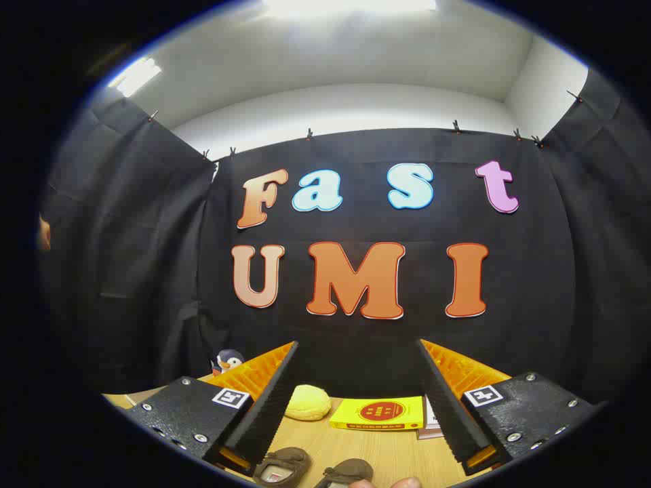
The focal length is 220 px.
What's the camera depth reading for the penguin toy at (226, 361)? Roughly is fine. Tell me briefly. Looks like 597 millimetres.
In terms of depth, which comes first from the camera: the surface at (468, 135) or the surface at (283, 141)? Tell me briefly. The surface at (468, 135) is in front.
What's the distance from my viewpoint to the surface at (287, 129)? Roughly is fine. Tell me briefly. The surface at (287, 129) sits about 1282 millimetres away.
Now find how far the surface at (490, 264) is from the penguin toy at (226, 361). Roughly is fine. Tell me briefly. Just about 1013 millimetres.
